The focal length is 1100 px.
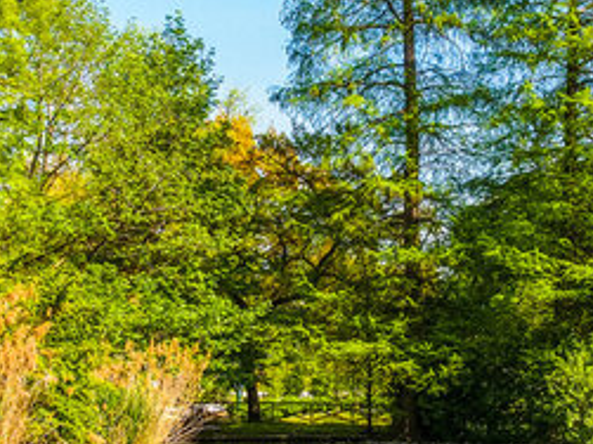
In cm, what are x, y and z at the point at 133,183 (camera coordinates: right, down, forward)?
(-410, -99, 2767)

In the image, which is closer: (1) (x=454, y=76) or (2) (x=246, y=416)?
(1) (x=454, y=76)

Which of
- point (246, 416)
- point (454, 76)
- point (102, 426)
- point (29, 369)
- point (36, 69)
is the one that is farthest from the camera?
point (246, 416)

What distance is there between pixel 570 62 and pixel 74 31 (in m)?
13.3

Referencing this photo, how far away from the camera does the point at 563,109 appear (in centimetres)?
2917

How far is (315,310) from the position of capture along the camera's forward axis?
107ft

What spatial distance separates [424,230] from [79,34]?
11890mm

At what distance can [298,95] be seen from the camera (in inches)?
1316

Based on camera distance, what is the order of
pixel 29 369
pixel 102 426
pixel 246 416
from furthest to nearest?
pixel 246 416 → pixel 102 426 → pixel 29 369

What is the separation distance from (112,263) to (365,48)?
1057 centimetres

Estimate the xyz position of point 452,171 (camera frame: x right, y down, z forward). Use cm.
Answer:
(469, -153, 3292)

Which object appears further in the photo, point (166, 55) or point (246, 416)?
point (246, 416)

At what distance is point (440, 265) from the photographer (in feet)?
106

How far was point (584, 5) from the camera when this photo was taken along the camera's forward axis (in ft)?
96.9

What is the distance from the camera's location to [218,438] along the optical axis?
34361mm

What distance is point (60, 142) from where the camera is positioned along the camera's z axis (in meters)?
28.3

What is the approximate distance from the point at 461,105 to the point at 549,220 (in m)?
4.96

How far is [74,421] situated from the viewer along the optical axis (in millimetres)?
21258

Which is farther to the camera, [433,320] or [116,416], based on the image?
[433,320]

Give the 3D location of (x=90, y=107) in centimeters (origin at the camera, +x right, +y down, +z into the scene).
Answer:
(-527, -295, 2815)

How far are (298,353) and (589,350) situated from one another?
26.8 ft

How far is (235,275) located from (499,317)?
873cm

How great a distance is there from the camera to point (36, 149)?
91.1 feet
